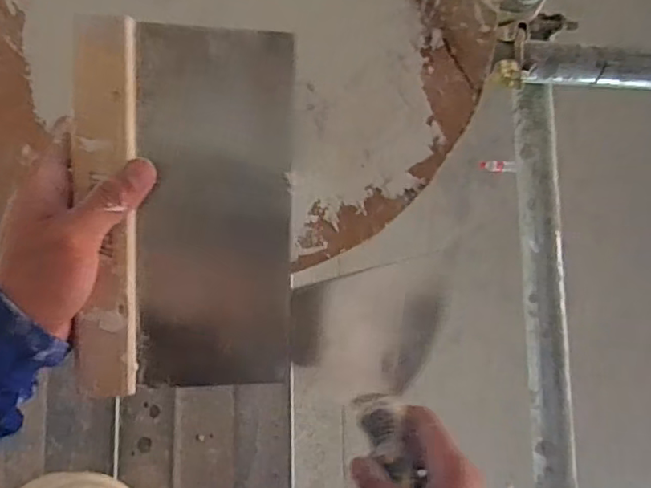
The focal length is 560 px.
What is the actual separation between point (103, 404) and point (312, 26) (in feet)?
1.296

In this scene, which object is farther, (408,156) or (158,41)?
(408,156)

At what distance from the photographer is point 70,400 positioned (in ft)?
1.542

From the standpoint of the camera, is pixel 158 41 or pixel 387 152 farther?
pixel 387 152

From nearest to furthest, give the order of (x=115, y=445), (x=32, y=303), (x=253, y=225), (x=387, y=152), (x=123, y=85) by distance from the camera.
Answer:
(x=32, y=303) < (x=123, y=85) < (x=253, y=225) < (x=115, y=445) < (x=387, y=152)

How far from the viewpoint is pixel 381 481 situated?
1.184ft

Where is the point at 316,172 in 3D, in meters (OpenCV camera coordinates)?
(-0.008, -0.066, 0.521)

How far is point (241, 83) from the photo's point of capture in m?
0.305

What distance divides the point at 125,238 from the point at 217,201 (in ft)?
0.176

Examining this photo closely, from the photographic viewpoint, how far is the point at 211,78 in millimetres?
302

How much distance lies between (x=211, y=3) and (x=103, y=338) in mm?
347

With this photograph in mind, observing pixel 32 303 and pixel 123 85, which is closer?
pixel 32 303

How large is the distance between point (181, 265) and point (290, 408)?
0.244 m

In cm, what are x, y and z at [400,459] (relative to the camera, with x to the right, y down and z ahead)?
(4.8, 14.0, 36.8)

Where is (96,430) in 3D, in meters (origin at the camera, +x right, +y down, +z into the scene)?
(-0.196, 0.160, 0.470)

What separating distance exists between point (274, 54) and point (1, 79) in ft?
0.979

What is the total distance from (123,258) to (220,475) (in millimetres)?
275

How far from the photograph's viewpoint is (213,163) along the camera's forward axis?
0.309 m

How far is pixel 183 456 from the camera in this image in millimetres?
482

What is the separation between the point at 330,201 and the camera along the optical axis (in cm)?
52.1

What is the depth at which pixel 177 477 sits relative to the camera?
47.9cm

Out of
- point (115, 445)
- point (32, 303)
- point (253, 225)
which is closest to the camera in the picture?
point (32, 303)

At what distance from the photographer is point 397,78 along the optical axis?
1.798 feet
